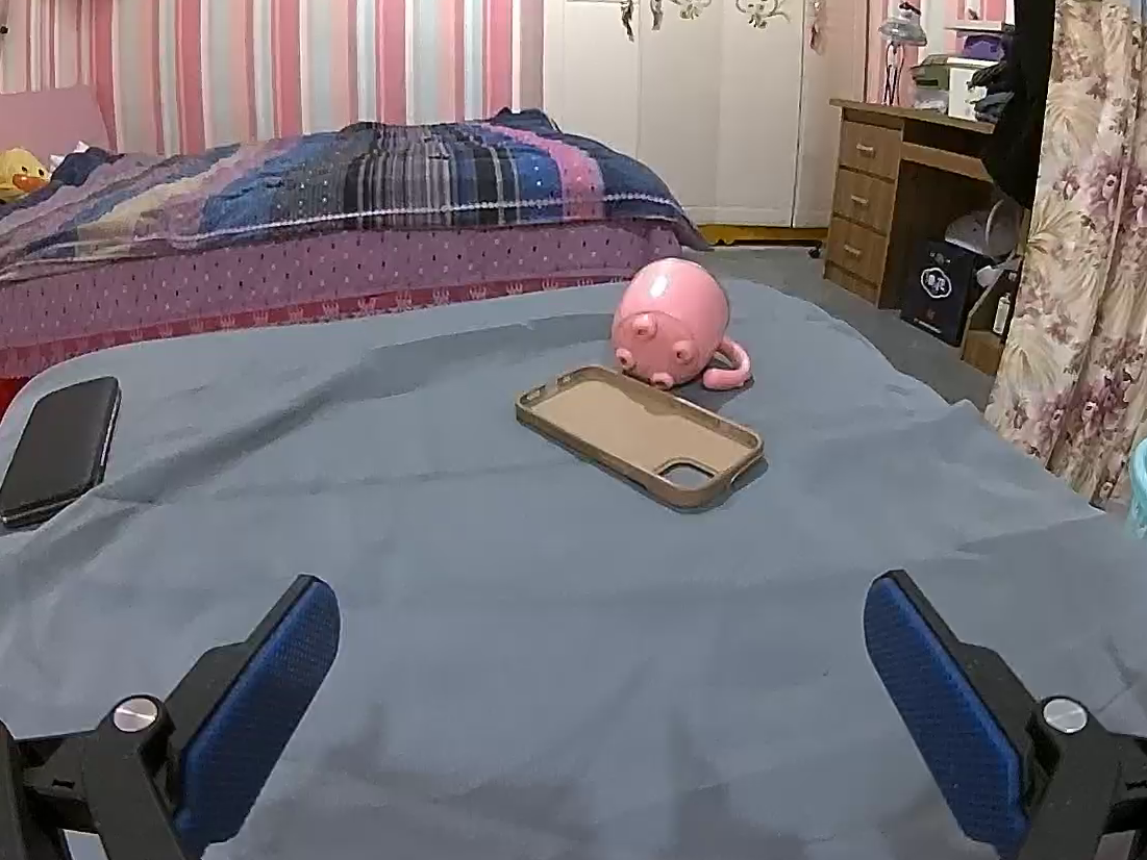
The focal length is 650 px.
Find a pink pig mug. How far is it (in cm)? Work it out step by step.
Location: (672, 325)
Endpoints: (649, 264), (688, 383)
Span in the image = √((688 − 649)² + (383 − 264)²) = 125 px
Physical span ≈ 8.8 cm
Depth = focal length × physical span ÷ span in the image = 650 × 8.8 ÷ 125 = 45.8 cm
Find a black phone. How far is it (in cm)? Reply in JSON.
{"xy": [59, 450], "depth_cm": 31.1}
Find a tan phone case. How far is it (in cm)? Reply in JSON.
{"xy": [641, 434], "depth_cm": 38.3}
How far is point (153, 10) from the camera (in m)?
2.17
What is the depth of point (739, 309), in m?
0.57
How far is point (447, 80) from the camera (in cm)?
281.9
